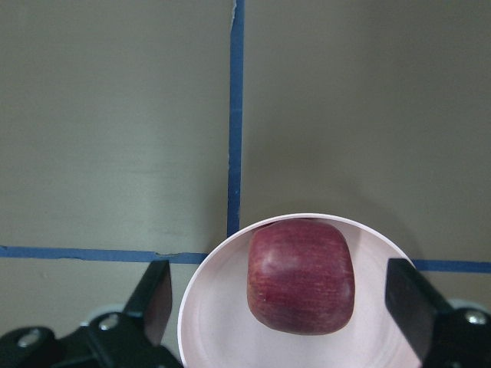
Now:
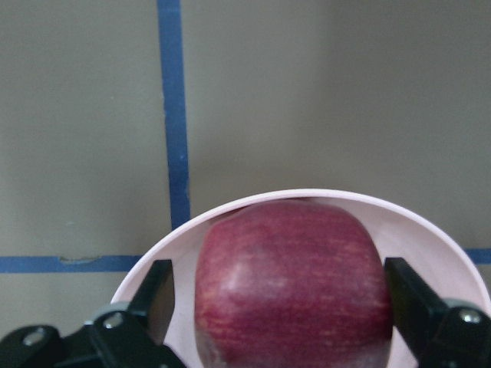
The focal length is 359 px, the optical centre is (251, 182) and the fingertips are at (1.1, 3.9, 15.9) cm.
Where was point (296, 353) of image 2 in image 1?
[301, 294]
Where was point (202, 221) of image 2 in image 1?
[249, 230]
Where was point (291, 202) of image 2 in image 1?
[302, 219]
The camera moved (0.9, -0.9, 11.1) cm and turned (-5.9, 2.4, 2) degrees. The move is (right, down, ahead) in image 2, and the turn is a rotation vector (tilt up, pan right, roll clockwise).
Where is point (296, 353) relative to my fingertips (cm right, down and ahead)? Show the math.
In image 1: (301, 294)
Lens distortion: small
With the camera's turn undone = (301, 294) rotated by (5.9, -2.4, -2) degrees = (288, 253)
Shift in y = 253 - 353 = -100 px
Pixels from centre = 253 - 182 = 71 px
Depth = (focal length · move down - pixels from centre · move ahead) / shift = (359 · (-0.9) - 71 · 11.1) / (-100) = (-323.1 - 788.1) / (-100) = -1111.2 / (-100) = 11.1 cm
Right of the camera = (x - centre x) · depth / focal length = (296 - 251) · 11.1 / 359 = 1.4 cm
Down from the camera = (y - centre y) · depth / focal length = (353 - 182) · 11.1 / 359 = 5.3 cm
From the fingertips = (right, down, depth) - fingertips = (1.4, 5.3, 11.1) - (1.1, 3.9, 15.9) = (0.3, 1.4, -4.8) cm
Between the fingers? no
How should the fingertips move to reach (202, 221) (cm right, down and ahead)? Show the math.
In image 1: (249, 230)
Lens distortion: small
With the camera's turn undone = (249, 230) rotated by (5.9, -2.4, -2) degrees = (235, 193)
Shift in x = 235 - 202 = 33 px
Pixels from centre = 235 - 251 = -16 px
Depth = (focal length · move right - pixels from centre · move ahead) / shift = (359 · 0.9 - (-16) · 11.1) / 33 = (323.1 - (-177.6)) / 33 = 500.7 / 33 = 15.2 cm
Right of the camera = (x - centre x) · depth / focal length = (202 - 251) · 15.2 / 359 = -2.1 cm
Down from the camera = (y - centre y) · depth / focal length = (221 - 182) · 15.2 / 359 = 1.7 cm
From the fingertips = (right, down, depth) - fingertips = (-2.1, 1.7, 15.2) - (1.1, 3.9, 15.9) = (-3.2, -2.2, -0.7) cm
Between the fingers? no
